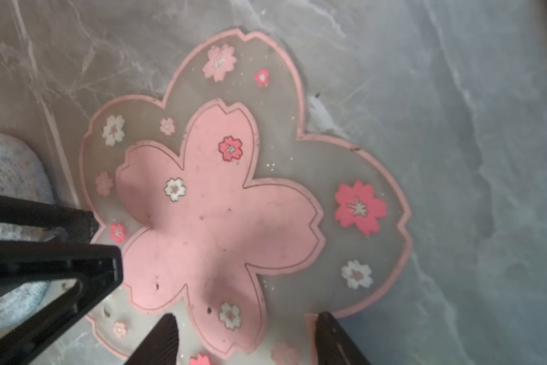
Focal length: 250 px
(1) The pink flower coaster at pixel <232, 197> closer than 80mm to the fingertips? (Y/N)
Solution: Y
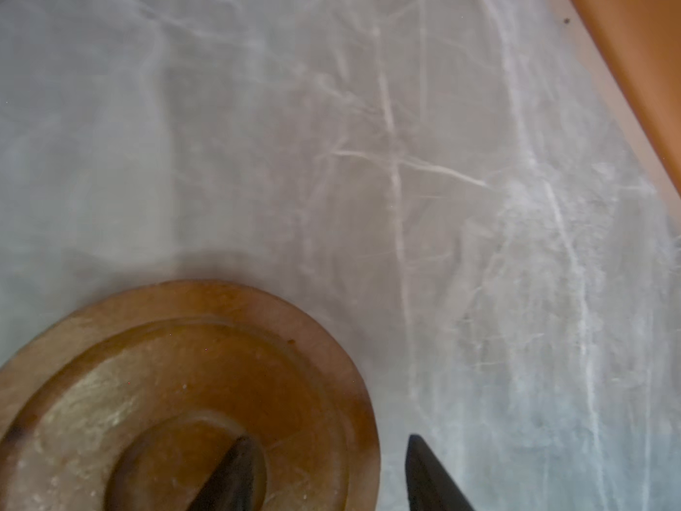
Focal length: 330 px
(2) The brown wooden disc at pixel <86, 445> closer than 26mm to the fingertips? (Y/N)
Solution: N
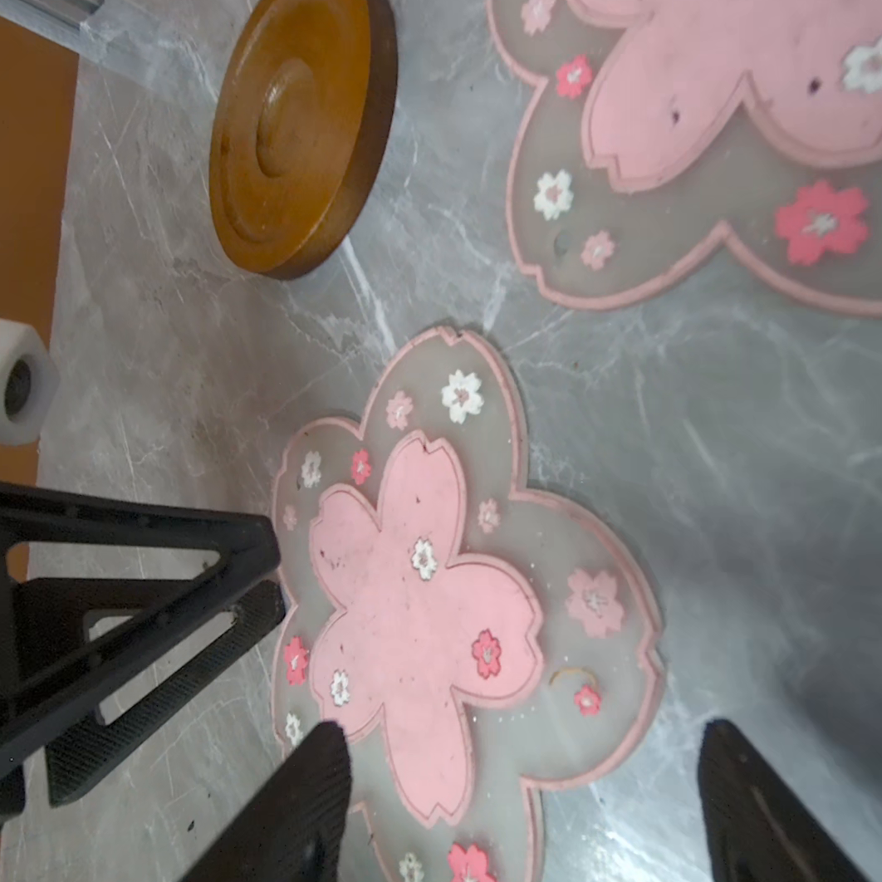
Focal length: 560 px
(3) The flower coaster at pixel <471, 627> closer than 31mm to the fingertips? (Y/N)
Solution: N
